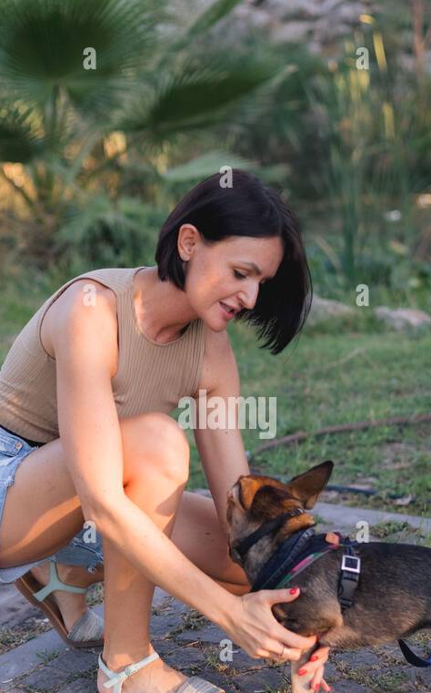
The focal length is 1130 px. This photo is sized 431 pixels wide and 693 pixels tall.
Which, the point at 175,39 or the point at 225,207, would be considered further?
the point at 175,39

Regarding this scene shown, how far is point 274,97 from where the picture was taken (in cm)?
1631

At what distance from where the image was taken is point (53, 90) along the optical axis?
10025mm

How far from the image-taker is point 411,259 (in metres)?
10.2

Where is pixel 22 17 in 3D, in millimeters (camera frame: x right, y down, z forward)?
(-1549, -2618, 9417)

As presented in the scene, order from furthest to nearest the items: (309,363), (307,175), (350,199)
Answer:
1. (307,175)
2. (350,199)
3. (309,363)

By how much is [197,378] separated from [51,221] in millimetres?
7506

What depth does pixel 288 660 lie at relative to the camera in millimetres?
2914

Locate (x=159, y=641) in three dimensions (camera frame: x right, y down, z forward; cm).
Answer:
(-18, 96, 362)

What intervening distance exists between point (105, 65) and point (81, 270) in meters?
1.77

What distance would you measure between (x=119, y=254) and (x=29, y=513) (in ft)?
25.0

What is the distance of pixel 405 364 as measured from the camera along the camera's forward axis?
7089mm

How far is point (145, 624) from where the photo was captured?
318 centimetres

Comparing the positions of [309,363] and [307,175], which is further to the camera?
[307,175]

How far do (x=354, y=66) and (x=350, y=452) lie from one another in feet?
28.9

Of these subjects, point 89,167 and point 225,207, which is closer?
point 225,207

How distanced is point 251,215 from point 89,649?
1.54m

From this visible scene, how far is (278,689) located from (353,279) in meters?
6.67

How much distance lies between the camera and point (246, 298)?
3.04m

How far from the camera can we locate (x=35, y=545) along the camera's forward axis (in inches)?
129

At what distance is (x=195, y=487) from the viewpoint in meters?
5.20

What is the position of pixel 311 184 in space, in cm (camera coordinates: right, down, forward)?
(133, -223, 1601)

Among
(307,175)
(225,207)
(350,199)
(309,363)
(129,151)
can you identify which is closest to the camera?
(225,207)
